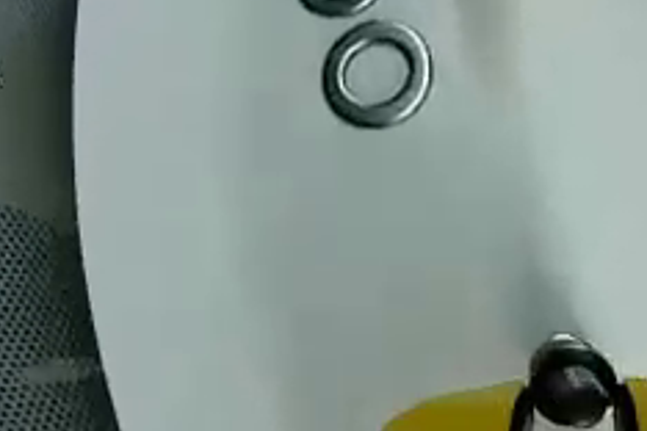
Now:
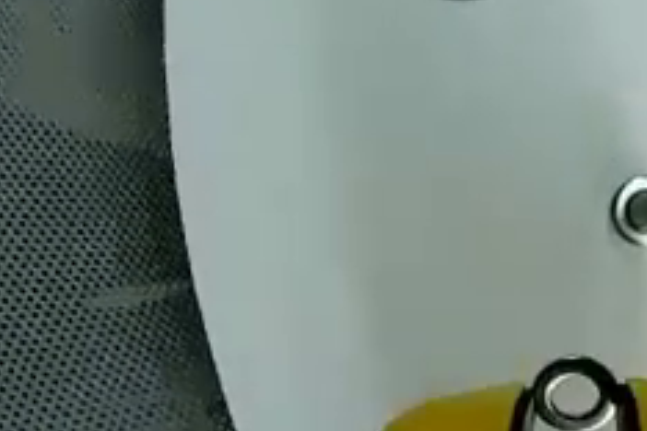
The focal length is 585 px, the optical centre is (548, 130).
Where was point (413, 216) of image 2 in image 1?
[325, 354]
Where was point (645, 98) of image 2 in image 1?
[559, 233]
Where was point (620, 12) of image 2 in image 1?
[534, 143]
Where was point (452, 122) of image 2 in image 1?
[360, 259]
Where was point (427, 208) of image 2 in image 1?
[338, 346]
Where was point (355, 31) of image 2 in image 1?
[261, 158]
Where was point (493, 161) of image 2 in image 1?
[404, 300]
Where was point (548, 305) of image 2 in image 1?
out of view
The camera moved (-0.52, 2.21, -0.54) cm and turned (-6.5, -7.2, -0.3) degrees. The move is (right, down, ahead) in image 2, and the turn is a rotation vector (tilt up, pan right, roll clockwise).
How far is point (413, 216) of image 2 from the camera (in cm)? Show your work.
Match in image 1: (325, 354)
Lens distortion: too large to triangulate
Depth ≈ 18.1 cm
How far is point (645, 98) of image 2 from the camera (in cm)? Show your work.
Match in image 1: (559, 233)
Lens distortion: small
Without the rotation = (559, 233) rotated by (6.5, 7.2, 0.3) degrees = (632, 166)
Shift in y = 166 − 98 = 68 px
Pixels from centre = 166 − 130 = 36 px
Depth = (focal length × move down − pixels from centre × move ahead) / shift = (585 × 2.21 − 36 × (-0.54)) / 68 = (1292.85 − (-19.44)) / 68 = 1312.29 / 68 = 19.3 cm
